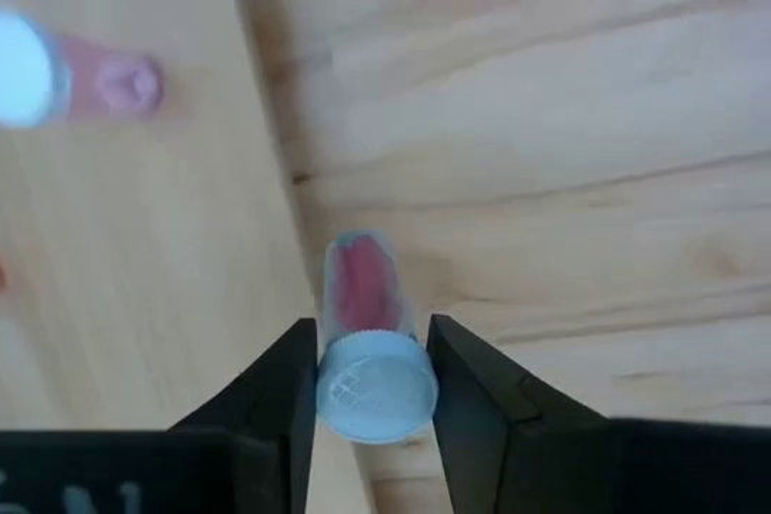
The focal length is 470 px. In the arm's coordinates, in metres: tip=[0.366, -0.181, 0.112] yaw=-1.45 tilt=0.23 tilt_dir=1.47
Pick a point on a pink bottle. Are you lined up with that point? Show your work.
Pink bottle: at (39, 73)
Spot straight below the gripper: (366, 336)
Offset right in the picture ≈ -0.084 m
Offset up in the picture ≈ 0.060 m
Picture right, in the arm's axes = (cos(yaw), sin(yaw)) = (cos(-1.45), sin(-1.45)) = (0.121, -0.993)
Picture up, in the arm's axes = (-sin(yaw), cos(yaw)) = (0.993, 0.121)
Move = offset right · picture right + offset up · picture up = -0.084 · (0.121, -0.993) + 0.060 · (0.993, 0.121) = (0.049, 0.091) m
Target = tip + move = (0.366, -0.181) + (0.049, 0.091) = (0.415, -0.090) m
Distance to move = √(0.049² + 0.091²) = 0.103 m
Lined up (within 0.02 m)? 0.103 ≥ 0.02, so no
